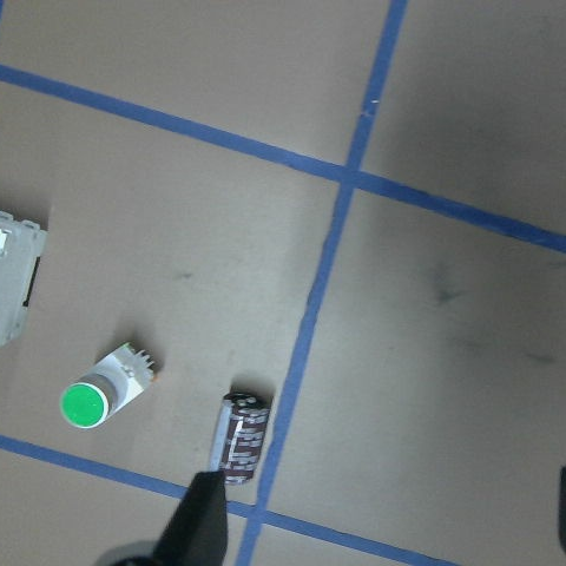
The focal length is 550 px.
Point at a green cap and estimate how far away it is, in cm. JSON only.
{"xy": [84, 401], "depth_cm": 32.6}
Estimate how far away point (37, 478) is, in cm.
38.9
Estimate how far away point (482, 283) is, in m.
0.36
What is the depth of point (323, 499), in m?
0.39
